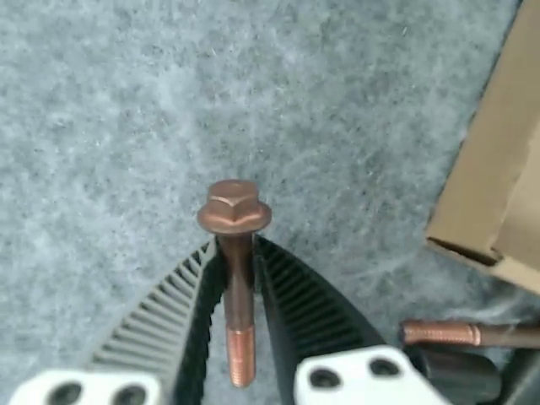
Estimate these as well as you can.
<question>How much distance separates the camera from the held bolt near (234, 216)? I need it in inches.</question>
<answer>4.1 inches</answer>
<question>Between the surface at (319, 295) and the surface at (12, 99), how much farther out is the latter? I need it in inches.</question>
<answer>1.2 inches</answer>
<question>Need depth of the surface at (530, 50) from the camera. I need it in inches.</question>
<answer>5.1 inches</answer>
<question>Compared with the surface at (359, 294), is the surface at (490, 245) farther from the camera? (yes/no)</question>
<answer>no</answer>
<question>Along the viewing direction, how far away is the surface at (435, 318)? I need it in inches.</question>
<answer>6.0 inches</answer>
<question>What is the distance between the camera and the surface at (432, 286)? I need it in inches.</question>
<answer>6.0 inches</answer>
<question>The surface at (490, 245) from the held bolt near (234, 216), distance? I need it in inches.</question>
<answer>3.0 inches</answer>
